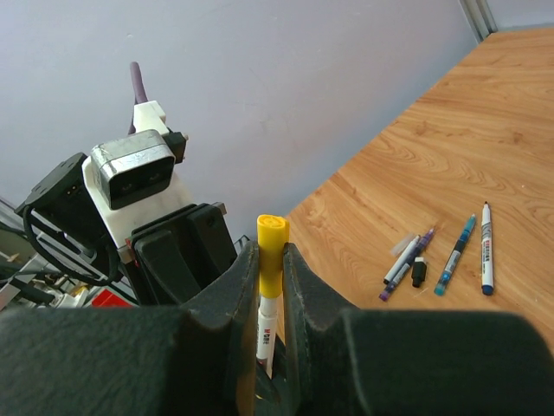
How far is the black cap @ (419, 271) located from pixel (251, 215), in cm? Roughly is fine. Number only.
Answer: 47
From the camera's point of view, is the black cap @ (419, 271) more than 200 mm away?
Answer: Yes
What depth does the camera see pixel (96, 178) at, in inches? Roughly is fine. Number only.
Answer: 8
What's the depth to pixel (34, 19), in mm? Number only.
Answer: 577
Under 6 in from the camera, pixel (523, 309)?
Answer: No
